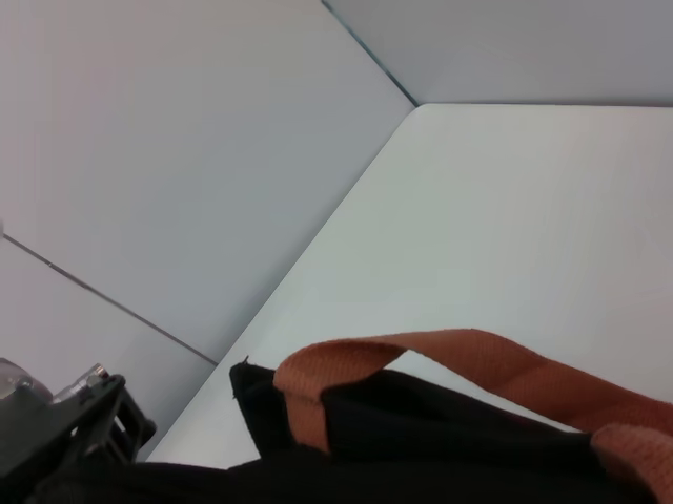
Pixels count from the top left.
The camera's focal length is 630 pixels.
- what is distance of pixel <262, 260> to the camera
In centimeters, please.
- About 77.9 cm
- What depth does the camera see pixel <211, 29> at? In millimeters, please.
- About 686 mm
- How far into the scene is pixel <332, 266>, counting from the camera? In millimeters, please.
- About 701 mm
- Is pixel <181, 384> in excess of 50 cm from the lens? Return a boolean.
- True
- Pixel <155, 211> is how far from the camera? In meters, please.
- About 0.705 m
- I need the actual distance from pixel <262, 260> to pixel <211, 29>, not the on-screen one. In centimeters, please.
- About 26.9 cm
